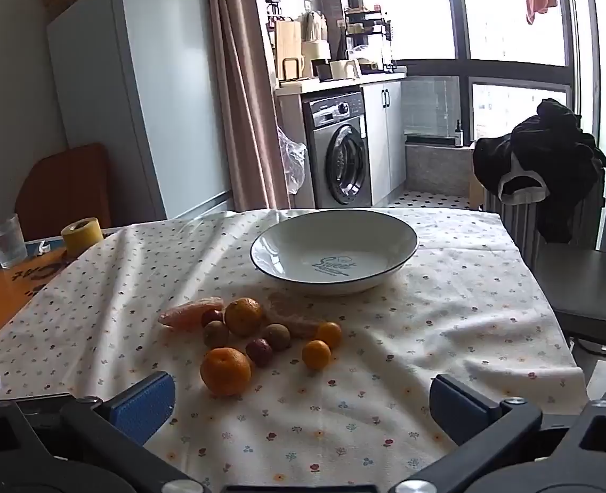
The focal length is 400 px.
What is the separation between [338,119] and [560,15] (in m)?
1.75

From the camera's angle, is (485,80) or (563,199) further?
(485,80)

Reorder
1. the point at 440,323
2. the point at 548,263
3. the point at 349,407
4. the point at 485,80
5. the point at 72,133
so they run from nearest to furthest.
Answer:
the point at 349,407, the point at 440,323, the point at 548,263, the point at 72,133, the point at 485,80

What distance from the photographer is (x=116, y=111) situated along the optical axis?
3.669 feet

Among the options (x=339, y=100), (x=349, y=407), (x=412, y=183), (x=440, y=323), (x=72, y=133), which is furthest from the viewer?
(x=412, y=183)

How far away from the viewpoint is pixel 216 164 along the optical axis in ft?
4.51

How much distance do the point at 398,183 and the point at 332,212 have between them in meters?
2.39

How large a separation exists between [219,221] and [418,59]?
100.45 inches

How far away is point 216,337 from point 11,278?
0.56 metres

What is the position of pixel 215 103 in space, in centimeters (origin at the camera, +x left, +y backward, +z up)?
(30.7, -132.6, 51.1)

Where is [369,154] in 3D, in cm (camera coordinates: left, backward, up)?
(-40.2, -236.9, 56.5)

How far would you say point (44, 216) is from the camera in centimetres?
118.9

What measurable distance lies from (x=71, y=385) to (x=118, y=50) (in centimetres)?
104.5

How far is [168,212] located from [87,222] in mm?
519

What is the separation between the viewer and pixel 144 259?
0.61 m

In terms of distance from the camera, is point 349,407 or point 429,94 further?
point 429,94

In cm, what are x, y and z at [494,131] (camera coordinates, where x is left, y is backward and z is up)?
(-138.0, -256.1, 85.4)

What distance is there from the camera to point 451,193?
2.77 meters

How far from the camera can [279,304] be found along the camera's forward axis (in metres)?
0.41

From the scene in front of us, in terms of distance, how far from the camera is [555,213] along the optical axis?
1078 mm

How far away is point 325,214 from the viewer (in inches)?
22.47

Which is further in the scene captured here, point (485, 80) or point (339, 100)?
point (485, 80)

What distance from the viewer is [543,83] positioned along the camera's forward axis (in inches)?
85.28
